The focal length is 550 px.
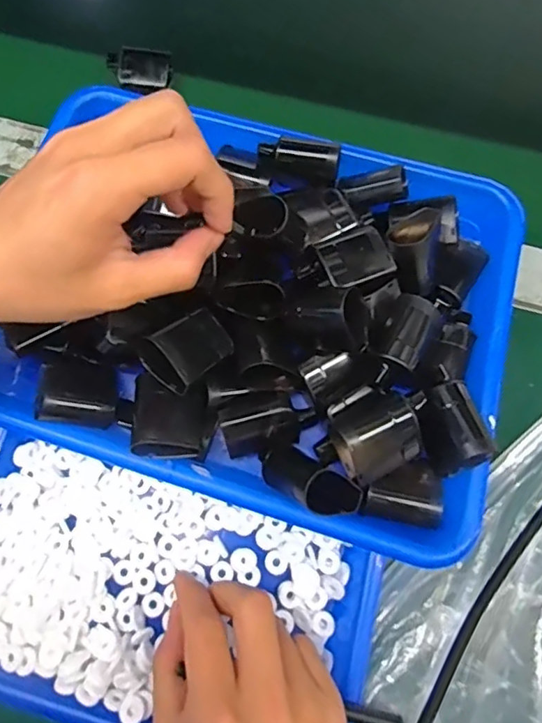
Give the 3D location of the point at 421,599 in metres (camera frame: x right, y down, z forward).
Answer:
(0.088, 0.139, 0.350)

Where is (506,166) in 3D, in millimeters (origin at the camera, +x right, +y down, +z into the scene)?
(215, -181, 506)

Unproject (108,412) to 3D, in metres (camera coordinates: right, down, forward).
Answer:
(-0.095, 0.029, 0.320)

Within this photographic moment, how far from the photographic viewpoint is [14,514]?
34.1cm

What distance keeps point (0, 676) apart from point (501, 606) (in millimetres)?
283

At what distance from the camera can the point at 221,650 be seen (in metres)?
0.273

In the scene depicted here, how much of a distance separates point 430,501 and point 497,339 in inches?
4.19

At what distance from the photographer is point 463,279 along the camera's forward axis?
13.97 inches

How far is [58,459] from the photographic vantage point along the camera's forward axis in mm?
359

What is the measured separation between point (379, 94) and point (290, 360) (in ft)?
2.087

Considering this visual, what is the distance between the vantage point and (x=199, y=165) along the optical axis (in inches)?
8.30

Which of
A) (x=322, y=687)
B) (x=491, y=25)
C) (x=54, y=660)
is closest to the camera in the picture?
(x=322, y=687)

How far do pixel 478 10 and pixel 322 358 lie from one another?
1.901 feet

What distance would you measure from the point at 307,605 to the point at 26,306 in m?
0.238

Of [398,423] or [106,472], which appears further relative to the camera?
[106,472]

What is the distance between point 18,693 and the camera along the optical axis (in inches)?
12.16

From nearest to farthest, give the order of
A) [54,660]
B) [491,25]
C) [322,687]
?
[322,687]
[54,660]
[491,25]

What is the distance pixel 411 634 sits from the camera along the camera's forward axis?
342 millimetres

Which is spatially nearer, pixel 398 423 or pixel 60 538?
pixel 398 423

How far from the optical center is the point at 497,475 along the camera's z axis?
0.375m

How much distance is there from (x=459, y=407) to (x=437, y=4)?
620mm

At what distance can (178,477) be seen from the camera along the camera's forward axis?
0.311 metres
